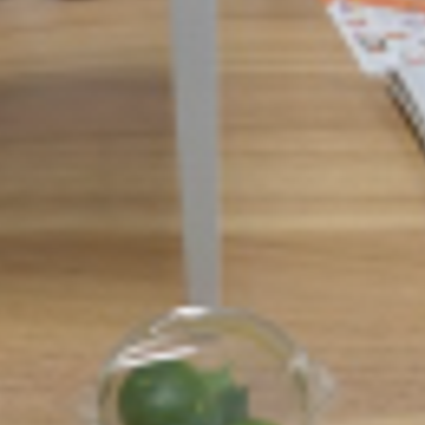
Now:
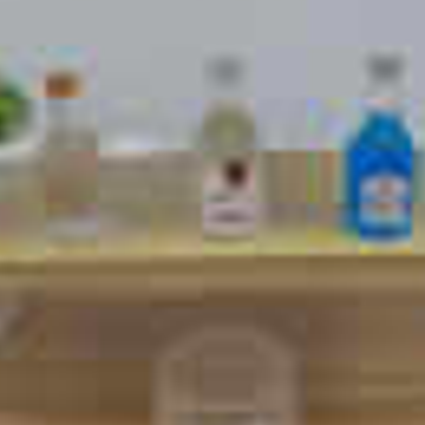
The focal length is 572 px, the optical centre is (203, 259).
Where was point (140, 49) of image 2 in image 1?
out of view
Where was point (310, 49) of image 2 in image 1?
out of view
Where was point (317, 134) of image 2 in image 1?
out of view
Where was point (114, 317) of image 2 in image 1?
out of view
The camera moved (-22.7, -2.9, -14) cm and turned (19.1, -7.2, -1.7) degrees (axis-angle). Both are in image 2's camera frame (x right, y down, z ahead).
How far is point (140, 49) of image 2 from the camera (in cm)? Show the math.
In image 1: out of view, so can't triangulate
Depth ≈ 200.4 cm
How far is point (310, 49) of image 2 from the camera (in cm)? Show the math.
In image 1: out of view, so can't triangulate
Depth ≈ 194.7 cm
